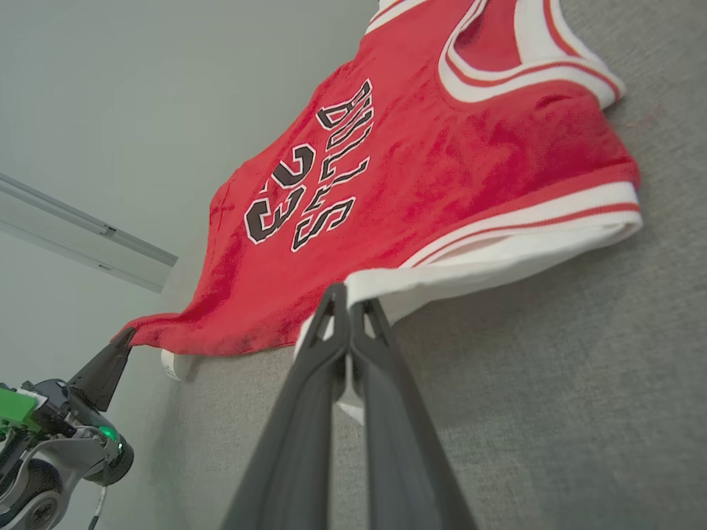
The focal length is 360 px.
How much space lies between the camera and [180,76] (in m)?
0.60

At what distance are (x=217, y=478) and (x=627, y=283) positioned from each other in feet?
0.85

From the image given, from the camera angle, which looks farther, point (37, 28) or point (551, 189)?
point (37, 28)

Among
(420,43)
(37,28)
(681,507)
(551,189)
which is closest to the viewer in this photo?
(681,507)

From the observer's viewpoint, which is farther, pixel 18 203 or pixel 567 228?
pixel 18 203

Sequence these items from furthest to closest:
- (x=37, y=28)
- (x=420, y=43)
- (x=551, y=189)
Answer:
(x=37, y=28)
(x=420, y=43)
(x=551, y=189)

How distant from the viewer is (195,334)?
0.30 metres

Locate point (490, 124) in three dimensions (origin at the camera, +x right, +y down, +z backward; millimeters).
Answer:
(54, -56, -144)

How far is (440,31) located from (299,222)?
0.15m

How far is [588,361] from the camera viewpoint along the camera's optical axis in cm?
11.5

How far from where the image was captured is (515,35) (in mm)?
178

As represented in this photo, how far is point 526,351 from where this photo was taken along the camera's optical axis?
0.422 ft

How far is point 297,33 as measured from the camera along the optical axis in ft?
1.89

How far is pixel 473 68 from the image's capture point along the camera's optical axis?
178 mm

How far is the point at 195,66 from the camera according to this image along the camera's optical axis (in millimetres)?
594

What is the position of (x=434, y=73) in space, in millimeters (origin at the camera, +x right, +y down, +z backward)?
(46, -109, -206)

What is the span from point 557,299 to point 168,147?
77.2 centimetres

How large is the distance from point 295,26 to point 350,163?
0.46 m

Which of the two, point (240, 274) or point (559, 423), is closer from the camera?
point (559, 423)

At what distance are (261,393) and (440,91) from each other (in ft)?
0.68

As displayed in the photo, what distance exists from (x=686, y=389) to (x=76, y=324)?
1022 mm

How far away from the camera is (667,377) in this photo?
101 millimetres

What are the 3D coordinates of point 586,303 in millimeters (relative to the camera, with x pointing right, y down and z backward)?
(76, 13, -120)
